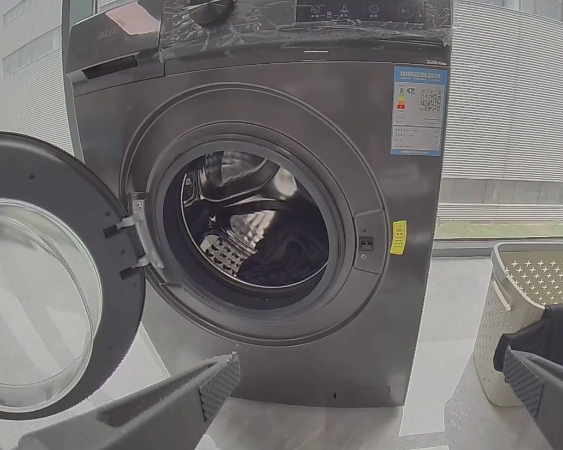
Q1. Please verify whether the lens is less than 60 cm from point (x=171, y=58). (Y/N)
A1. Y

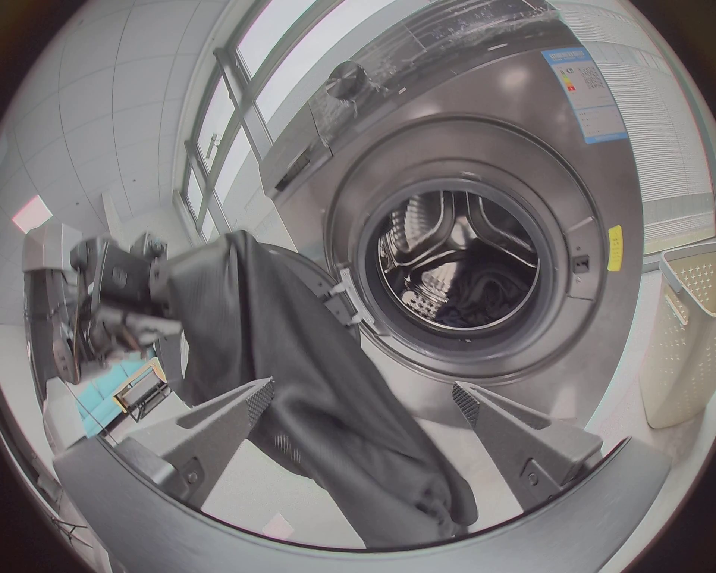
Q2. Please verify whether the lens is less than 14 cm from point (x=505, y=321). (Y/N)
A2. N

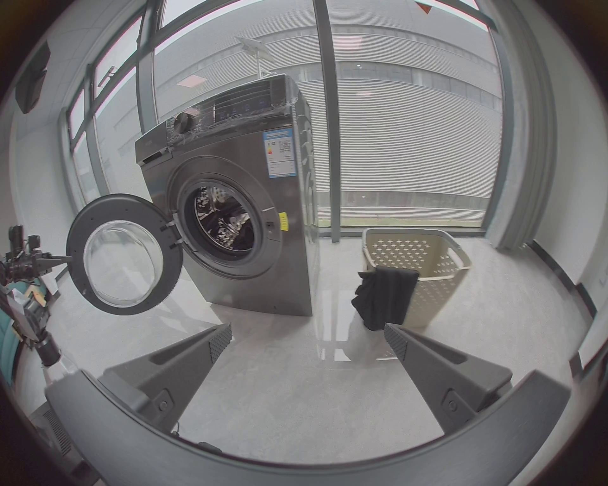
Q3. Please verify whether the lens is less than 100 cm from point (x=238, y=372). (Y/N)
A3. Y

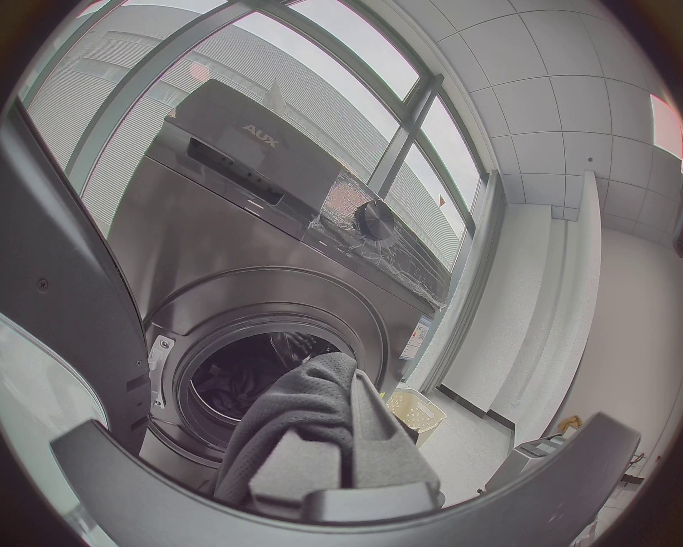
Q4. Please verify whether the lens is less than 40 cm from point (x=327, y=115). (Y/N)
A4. N

